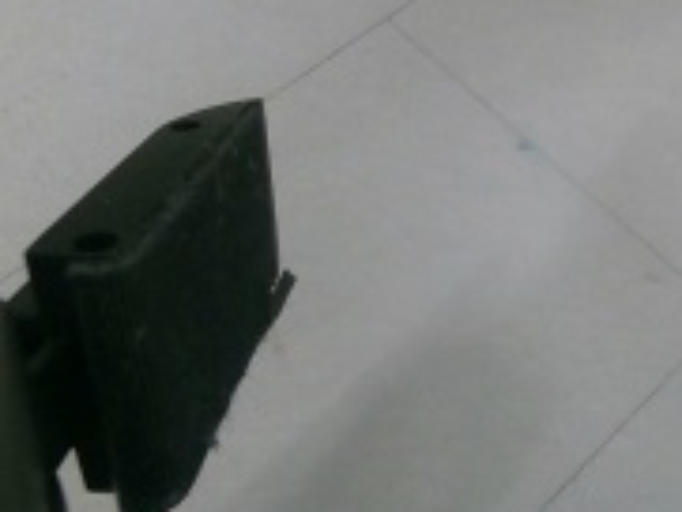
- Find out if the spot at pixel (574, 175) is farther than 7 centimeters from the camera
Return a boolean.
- true
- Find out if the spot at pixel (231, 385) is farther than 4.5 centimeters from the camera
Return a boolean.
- true
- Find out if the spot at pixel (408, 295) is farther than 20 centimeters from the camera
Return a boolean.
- false
